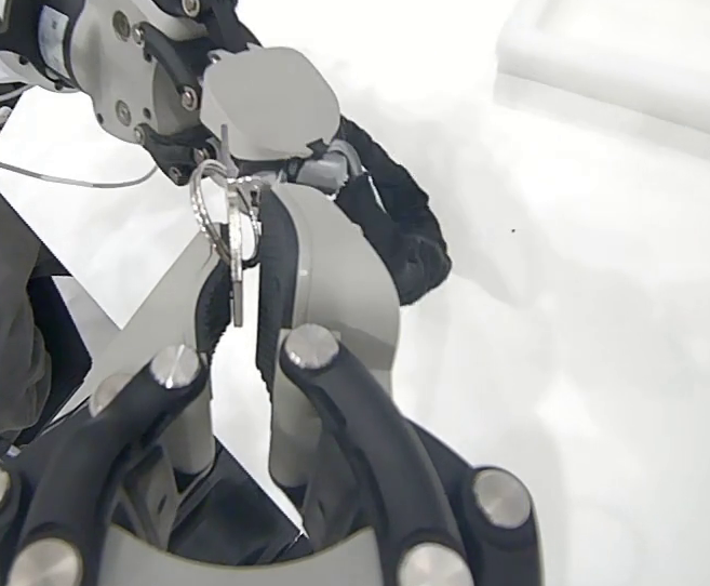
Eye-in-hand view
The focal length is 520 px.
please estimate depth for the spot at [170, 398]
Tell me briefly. The camera is 8 cm from the spot at [170, 398].
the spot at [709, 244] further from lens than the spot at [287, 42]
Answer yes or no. no
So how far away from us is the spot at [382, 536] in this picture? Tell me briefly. Somewhere near 7 cm.
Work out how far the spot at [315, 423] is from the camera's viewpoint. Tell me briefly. That's 9 cm.
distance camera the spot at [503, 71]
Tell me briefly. Depth: 41 cm.
